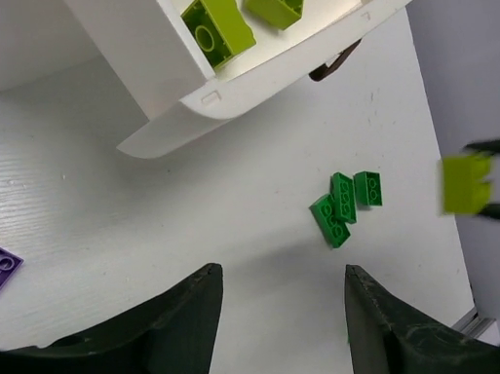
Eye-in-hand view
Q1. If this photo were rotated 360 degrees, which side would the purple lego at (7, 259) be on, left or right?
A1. Left

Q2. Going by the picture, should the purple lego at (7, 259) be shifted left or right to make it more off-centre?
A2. Left

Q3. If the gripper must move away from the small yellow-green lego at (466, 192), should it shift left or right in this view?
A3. Left

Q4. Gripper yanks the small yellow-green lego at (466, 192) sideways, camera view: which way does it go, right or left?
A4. Left

